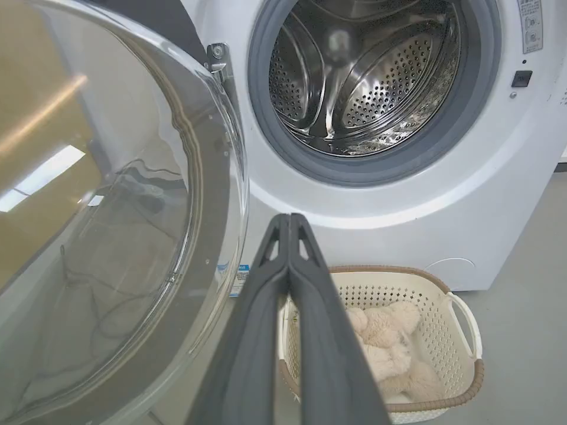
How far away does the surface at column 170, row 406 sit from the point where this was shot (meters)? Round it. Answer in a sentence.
The surface at column 170, row 406 appears at a camera distance of 0.53 m.

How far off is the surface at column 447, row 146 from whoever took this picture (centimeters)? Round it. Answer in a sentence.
From the viewpoint of this photo, the surface at column 447, row 146 is 44 cm away.

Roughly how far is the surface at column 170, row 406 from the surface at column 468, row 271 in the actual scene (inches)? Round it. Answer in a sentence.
The actual distance between the surface at column 170, row 406 and the surface at column 468, row 271 is close to 25 in.

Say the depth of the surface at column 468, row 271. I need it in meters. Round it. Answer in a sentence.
Measured from the camera, the surface at column 468, row 271 is 0.59 m away.

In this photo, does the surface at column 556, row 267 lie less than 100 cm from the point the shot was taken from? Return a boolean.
True

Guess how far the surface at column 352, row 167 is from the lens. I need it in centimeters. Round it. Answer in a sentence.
Measured from the camera, the surface at column 352, row 167 is 49 cm away.

